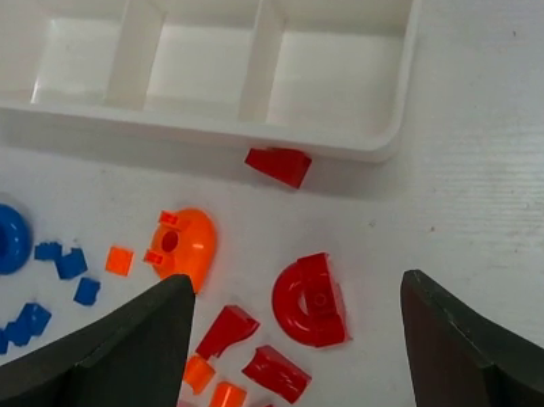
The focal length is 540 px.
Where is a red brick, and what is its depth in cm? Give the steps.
Position in the image: (280, 166)
Edges: (251, 149), (305, 173)
Size in the image = sqrt((305 - 251)**2 + (173 - 149)**2) = 59 px
True size ~ 3.5 cm
Depth = focal length * true size / size in the image = 540 * 3.5 / 59 = 32.0 cm
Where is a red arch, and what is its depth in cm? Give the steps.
Position in the image: (309, 299)
Edges: (296, 261), (318, 347)
Size in the image = sqrt((318 - 296)**2 + (347 - 261)**2) = 89 px
True size ~ 4.7 cm
Depth = focal length * true size / size in the image = 540 * 4.7 / 89 = 28.5 cm
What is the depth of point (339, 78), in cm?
31.5
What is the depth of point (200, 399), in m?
0.312
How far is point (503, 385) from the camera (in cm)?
7.2
